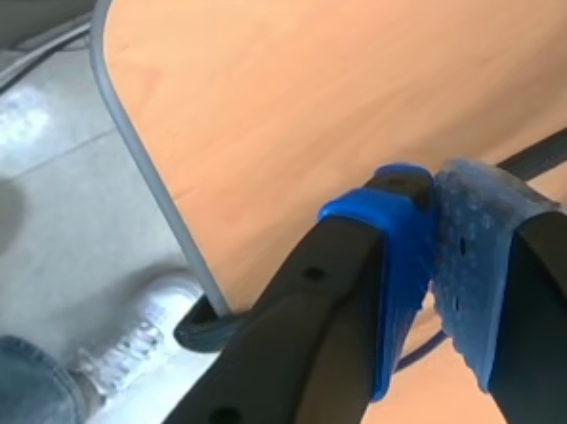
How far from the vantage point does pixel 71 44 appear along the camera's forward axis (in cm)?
105.6

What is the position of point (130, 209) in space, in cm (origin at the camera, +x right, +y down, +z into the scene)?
(-21.8, -0.6, 111.6)

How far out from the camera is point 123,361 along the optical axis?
3.592 feet

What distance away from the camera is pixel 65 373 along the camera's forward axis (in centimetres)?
100.3

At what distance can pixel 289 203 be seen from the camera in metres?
0.375

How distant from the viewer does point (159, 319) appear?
3.582 ft

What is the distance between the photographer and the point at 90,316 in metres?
1.154

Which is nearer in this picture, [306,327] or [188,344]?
[306,327]

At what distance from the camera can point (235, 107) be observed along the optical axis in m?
0.365

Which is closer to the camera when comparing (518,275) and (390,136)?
(518,275)

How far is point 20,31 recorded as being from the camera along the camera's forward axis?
0.880m

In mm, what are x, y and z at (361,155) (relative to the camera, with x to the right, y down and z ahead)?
(39, -28, 368)

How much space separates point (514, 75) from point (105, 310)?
90.3 centimetres

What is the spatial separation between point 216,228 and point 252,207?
0.83 inches

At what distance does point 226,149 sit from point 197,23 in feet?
0.201

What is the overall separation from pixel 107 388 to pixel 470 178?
1.044 metres

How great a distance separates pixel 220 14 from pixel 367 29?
7.0 cm

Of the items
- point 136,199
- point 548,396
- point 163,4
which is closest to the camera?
point 548,396

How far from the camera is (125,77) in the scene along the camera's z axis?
1.191 ft

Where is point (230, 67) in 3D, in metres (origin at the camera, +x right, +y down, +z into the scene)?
(-0.025, -0.069, 0.360)

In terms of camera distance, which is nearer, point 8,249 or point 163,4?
point 163,4

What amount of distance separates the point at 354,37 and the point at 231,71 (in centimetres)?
6.1

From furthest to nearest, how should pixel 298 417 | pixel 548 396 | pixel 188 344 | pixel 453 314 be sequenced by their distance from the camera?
1. pixel 188 344
2. pixel 453 314
3. pixel 548 396
4. pixel 298 417
